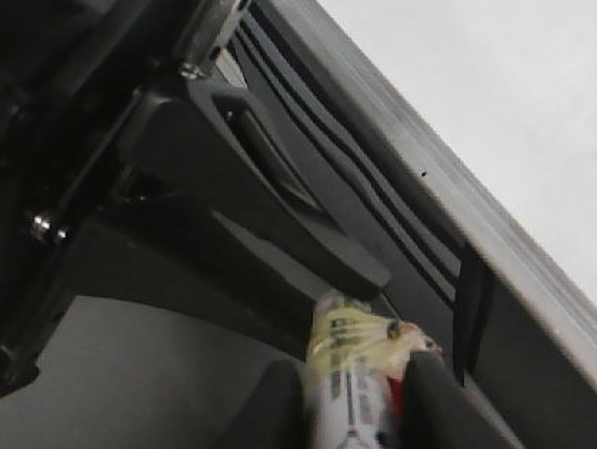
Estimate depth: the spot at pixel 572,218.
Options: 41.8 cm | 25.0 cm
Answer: 25.0 cm
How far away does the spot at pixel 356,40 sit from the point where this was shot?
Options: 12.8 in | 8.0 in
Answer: 12.8 in
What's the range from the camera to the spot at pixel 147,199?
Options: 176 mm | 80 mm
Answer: 176 mm
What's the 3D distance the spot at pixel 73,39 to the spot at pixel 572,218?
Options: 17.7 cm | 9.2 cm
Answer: 17.7 cm
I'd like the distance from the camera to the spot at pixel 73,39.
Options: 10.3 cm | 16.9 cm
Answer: 16.9 cm
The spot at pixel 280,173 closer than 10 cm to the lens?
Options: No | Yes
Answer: No
